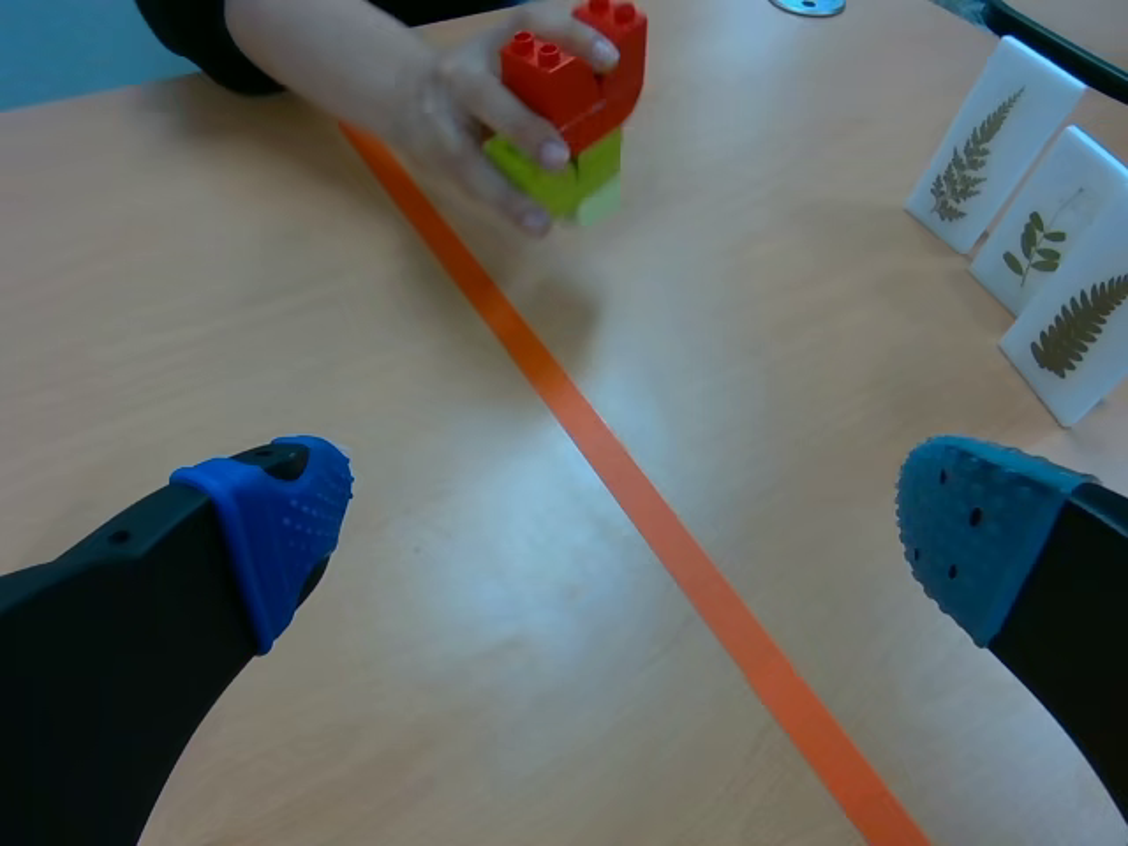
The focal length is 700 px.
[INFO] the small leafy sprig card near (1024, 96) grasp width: 4.9 cm
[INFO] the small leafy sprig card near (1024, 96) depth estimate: 37.4 cm
